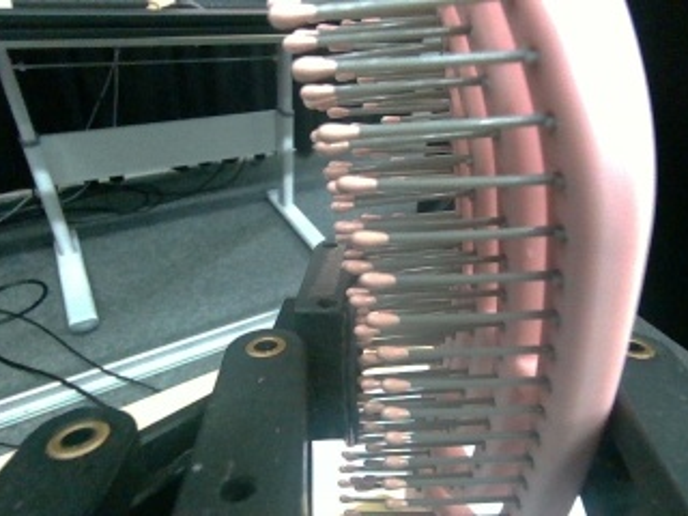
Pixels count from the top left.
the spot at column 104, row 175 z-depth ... 1.49 m
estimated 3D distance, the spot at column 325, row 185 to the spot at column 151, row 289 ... 0.88 m
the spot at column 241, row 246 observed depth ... 1.65 m
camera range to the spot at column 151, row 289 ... 1.44 m
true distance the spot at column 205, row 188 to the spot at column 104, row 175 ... 0.51 m
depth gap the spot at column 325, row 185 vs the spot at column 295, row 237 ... 0.33 m
